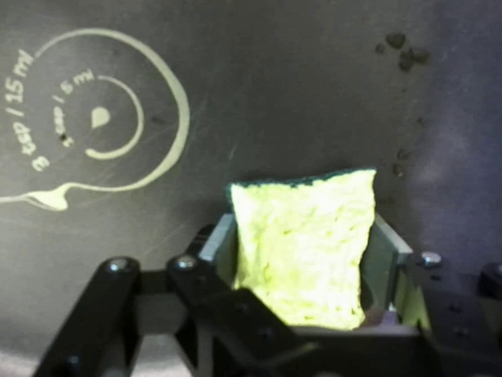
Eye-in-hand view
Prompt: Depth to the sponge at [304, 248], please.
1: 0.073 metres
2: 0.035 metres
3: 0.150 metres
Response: 3

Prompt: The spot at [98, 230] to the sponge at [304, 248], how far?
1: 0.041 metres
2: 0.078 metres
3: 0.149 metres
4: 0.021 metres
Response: 2

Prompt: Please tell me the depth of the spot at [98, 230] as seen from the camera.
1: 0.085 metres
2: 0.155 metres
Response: 2

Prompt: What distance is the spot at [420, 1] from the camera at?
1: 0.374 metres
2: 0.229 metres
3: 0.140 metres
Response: 3

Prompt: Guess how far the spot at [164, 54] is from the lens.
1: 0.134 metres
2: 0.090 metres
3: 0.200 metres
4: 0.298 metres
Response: 1

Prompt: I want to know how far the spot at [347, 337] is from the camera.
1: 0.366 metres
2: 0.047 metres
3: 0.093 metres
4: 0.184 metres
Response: 3

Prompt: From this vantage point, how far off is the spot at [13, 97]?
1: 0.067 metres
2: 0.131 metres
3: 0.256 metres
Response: 2

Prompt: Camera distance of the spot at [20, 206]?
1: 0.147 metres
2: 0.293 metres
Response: 1

